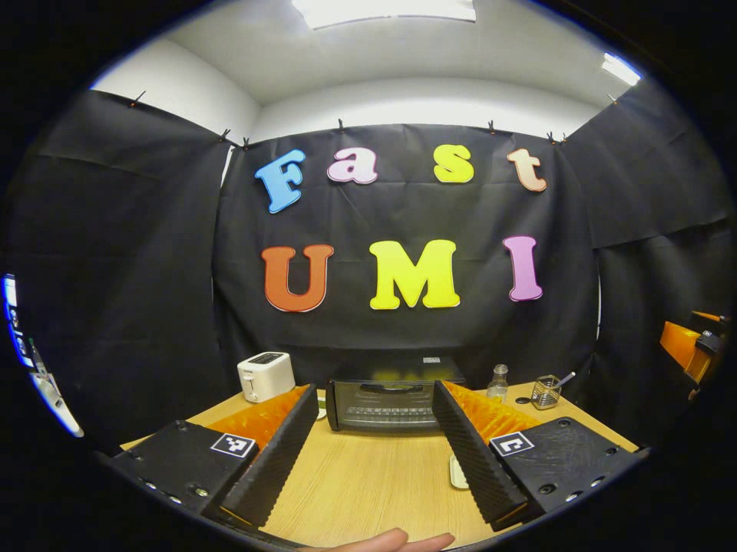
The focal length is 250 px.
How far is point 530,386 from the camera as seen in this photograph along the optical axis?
0.650 m

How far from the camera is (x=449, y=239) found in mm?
897

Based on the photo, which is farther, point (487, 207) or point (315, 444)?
point (487, 207)

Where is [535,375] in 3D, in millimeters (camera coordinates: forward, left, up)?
(749, -675, -457)

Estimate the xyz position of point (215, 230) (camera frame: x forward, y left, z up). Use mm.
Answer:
(945, 699, 239)

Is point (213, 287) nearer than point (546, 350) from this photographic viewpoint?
No

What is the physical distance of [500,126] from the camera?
0.947 m

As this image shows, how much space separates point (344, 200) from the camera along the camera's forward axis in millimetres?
981

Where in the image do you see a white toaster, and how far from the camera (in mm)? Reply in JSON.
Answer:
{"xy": [265, 376], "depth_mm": 636}

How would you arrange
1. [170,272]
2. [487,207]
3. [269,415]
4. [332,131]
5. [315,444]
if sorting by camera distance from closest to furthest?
[269,415], [315,444], [170,272], [487,207], [332,131]

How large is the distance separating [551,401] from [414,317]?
1.920ft

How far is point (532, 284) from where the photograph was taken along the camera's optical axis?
81.1 centimetres

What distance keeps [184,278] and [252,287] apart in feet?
1.003

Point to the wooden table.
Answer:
(365, 484)

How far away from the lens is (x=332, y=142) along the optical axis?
1038 millimetres

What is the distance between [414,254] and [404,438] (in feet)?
2.309

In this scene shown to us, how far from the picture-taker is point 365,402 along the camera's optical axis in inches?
19.76

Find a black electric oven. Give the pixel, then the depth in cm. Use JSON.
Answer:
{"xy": [384, 404], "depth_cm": 49.8}

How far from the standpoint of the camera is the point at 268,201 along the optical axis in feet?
3.399

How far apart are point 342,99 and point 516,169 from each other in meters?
1.191
